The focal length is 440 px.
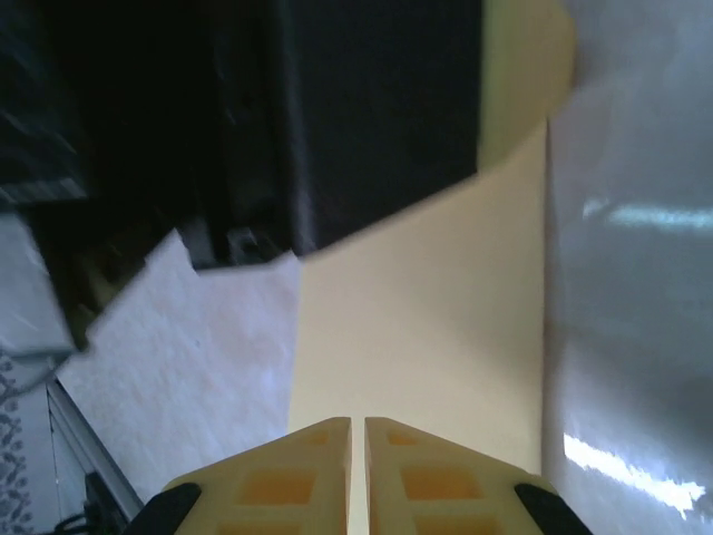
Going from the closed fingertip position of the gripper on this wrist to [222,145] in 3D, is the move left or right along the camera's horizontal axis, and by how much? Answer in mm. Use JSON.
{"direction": "left", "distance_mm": 20}

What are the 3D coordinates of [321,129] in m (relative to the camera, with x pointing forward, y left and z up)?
(0.061, 0.005, 0.020)

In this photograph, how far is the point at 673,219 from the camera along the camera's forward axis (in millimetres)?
88

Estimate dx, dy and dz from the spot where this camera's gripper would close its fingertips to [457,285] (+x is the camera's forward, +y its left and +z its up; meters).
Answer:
(0.032, -0.028, 0.031)

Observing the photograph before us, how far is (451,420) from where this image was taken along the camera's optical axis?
131mm

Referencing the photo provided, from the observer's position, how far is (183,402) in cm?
27.0

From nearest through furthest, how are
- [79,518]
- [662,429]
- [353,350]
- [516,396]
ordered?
[662,429], [516,396], [353,350], [79,518]

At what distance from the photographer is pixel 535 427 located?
0.113 m

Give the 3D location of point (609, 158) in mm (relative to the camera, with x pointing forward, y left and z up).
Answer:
(95, -55, 25)

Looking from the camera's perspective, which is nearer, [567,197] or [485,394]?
[567,197]

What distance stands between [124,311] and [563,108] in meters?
0.326

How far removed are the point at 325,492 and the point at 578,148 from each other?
0.089m

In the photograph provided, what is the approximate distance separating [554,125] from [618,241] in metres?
0.031

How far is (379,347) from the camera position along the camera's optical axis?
14.9cm

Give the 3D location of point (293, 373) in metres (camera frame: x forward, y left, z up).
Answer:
(0.185, 0.027, -0.043)

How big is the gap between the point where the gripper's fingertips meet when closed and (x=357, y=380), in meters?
0.065

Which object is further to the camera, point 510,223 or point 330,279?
point 330,279

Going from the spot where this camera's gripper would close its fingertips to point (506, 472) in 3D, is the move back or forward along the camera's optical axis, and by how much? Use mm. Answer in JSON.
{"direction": "back", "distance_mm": 27}

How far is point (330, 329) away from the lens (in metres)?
0.166

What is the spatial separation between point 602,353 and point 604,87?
0.059 m

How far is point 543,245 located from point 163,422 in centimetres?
28.3

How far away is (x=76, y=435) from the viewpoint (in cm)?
49.0

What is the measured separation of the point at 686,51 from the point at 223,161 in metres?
0.089

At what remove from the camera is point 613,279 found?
9.7cm

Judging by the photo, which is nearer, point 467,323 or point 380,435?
point 380,435

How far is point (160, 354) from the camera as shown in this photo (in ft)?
0.941

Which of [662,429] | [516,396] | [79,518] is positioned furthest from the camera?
[79,518]
